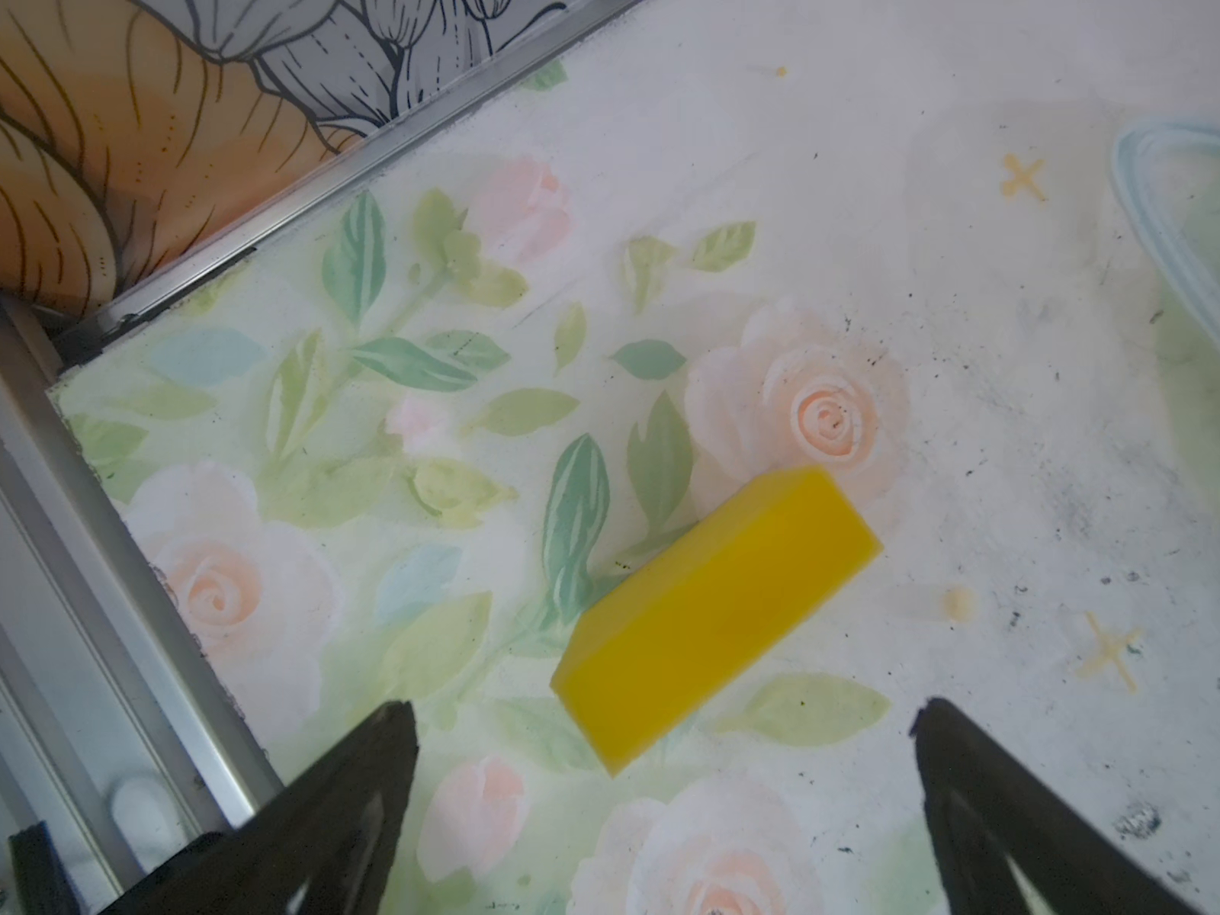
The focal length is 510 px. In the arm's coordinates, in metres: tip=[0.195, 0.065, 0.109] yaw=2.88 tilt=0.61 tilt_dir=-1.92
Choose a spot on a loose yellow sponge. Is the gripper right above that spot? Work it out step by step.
Loose yellow sponge: at (715, 611)
Where the gripper would land: (656, 686)
Offset right in the picture ≈ 0.014 m
Offset up in the picture ≈ 0.016 m
Picture right, in the arm's axes = (cos(yaw), sin(yaw)) = (cos(2.88), sin(2.88)) = (-0.966, 0.259)
Picture up, in the arm's axes = (-sin(yaw), cos(yaw)) = (-0.259, -0.966)
Move = offset right × picture right + offset up × picture up = 0.014 × (-0.966, 0.259) + 0.016 × (-0.259, -0.966) = (-0.018, -0.012) m
Goal = tip + move = (0.195, 0.065) + (-0.018, -0.012) = (0.177, 0.053) m
Distance to move = √((-0.018)² + (-0.012)²) = 0.022 m
Lined up (within 0.02 m)? 0.022 ≥ 0.02, so no
